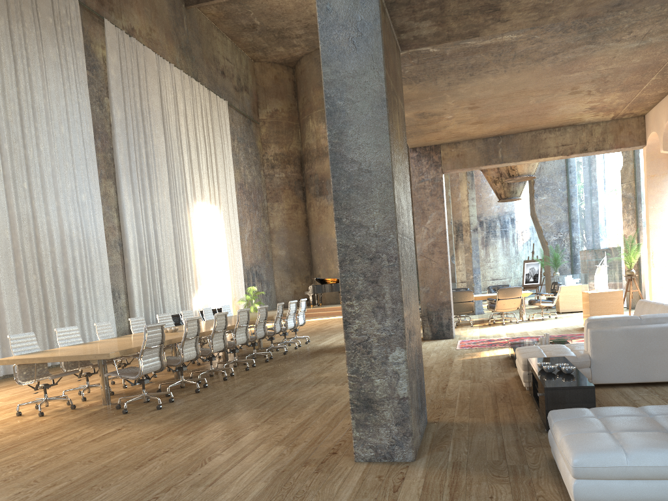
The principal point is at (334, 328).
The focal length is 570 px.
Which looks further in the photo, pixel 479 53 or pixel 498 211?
pixel 498 211

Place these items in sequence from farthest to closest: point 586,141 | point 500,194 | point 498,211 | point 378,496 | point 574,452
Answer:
point 498,211 > point 500,194 > point 586,141 > point 378,496 > point 574,452

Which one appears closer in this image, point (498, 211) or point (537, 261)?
point (537, 261)

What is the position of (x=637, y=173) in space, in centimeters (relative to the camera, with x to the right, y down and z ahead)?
(1095, -557, 2072)

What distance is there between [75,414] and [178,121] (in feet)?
45.8

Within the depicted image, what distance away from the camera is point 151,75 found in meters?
17.0

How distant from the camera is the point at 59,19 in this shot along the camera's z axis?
523 inches

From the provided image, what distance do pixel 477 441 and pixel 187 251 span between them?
1547 centimetres

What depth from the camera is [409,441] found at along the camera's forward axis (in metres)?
4.12

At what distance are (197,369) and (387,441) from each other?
6668 millimetres

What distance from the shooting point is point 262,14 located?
21484 mm

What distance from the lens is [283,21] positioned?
22274 mm

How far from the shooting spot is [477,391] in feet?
20.8

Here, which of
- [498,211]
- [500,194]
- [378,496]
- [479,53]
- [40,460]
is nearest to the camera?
[378,496]

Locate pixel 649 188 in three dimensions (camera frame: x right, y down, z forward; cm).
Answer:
(578, -256, 1050)

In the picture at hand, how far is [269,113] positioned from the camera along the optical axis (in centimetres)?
2626

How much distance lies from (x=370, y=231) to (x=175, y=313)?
564 inches

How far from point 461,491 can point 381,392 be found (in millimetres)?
940

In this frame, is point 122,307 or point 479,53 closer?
point 479,53

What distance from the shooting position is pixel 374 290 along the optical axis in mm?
4071

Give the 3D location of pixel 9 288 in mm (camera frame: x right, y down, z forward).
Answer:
(-6416, -778, 11334)

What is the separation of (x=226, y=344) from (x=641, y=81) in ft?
23.9

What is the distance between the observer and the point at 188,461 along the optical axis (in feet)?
15.1
